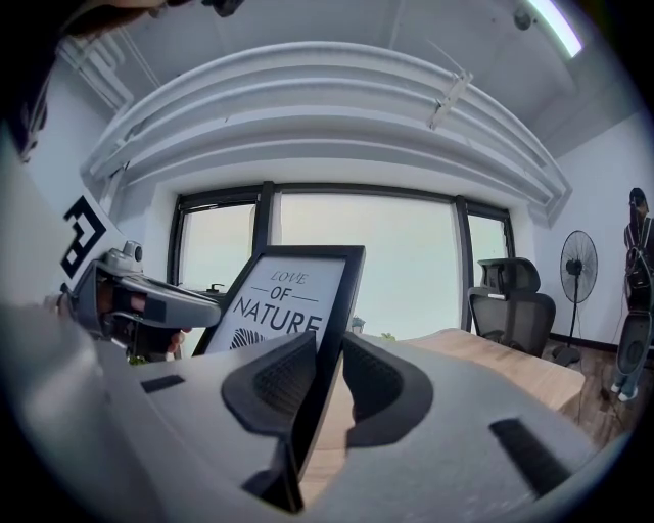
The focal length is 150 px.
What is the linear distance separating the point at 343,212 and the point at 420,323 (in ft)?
3.509

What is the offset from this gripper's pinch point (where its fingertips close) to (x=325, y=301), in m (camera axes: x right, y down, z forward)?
(0.003, -0.016, 0.020)

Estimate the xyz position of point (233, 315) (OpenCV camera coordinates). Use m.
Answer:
(-0.100, 0.060, 0.139)

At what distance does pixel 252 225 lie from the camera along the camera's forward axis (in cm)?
108.5

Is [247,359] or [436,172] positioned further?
[436,172]

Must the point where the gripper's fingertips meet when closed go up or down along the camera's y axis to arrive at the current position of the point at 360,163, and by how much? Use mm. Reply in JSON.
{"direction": "up", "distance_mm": 640}

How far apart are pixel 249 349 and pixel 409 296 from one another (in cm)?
124.3

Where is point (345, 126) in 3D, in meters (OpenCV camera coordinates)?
(0.100, -0.838, 0.800)

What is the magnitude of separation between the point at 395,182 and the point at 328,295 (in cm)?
122.0

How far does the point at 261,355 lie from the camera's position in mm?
65

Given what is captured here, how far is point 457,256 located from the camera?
113.7 cm

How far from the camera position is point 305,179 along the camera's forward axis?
1051mm

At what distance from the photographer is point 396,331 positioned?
106.0 centimetres

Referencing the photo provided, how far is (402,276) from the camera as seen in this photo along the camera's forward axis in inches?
43.76

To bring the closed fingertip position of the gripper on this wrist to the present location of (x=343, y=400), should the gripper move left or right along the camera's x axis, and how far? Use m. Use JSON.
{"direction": "right", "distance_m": 0.046}

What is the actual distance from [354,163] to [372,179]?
236mm

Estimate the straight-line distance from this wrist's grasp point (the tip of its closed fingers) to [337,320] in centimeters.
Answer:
1.6

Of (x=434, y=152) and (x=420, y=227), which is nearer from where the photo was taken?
(x=434, y=152)

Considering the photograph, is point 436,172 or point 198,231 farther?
point 198,231

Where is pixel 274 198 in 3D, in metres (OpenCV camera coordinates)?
(-0.425, -0.451, 1.093)

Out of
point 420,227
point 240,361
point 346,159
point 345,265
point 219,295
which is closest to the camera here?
point 240,361

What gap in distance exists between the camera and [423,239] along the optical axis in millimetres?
1152

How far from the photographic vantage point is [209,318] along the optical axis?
0.119 metres

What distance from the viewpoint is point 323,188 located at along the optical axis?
3.630 feet

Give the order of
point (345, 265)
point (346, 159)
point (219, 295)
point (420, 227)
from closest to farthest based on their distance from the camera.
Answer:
point (345, 265) < point (346, 159) < point (219, 295) < point (420, 227)

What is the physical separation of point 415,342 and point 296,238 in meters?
1.005

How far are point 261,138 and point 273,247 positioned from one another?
108.3 cm
